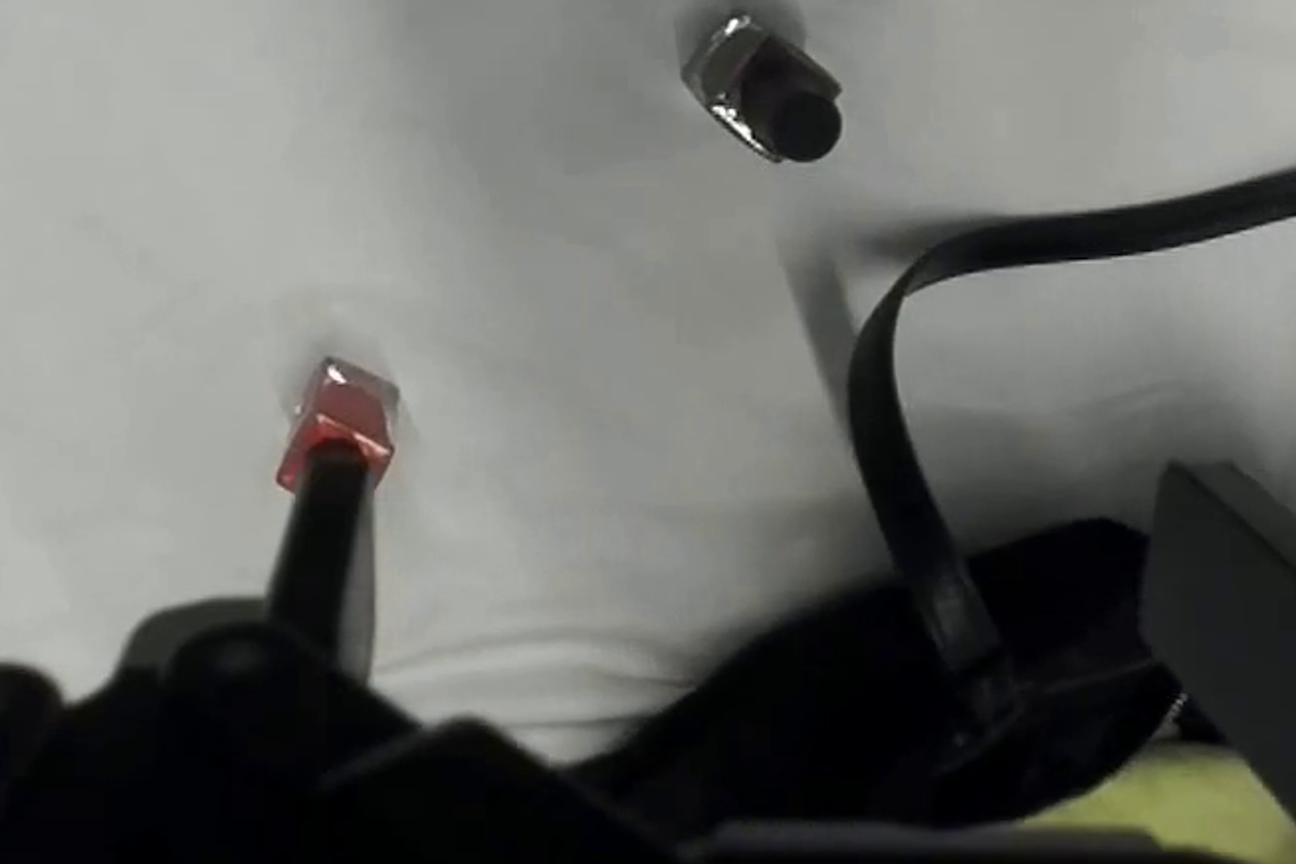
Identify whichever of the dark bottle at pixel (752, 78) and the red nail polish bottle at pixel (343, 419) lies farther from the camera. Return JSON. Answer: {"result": "red nail polish bottle"}
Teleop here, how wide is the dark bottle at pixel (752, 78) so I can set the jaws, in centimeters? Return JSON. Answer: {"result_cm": 2.9}
